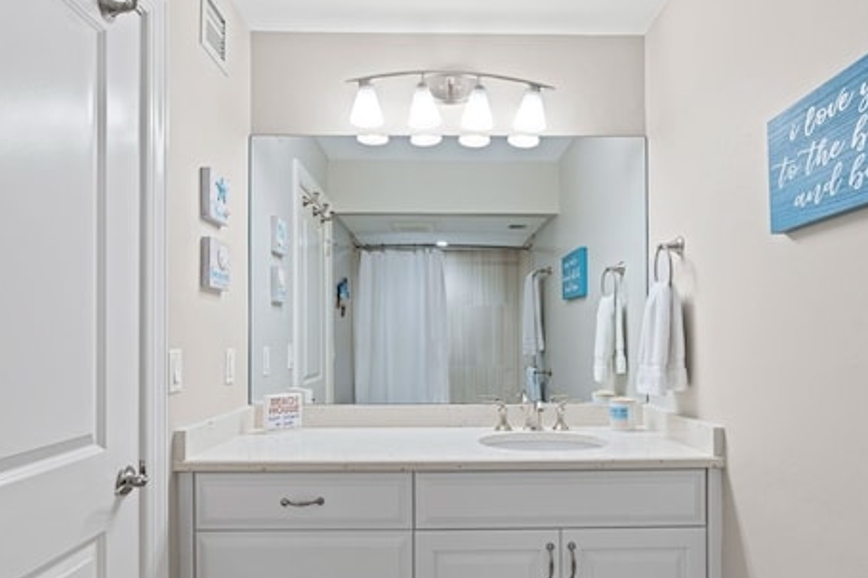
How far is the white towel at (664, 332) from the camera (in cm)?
202.1
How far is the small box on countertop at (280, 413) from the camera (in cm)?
234.0
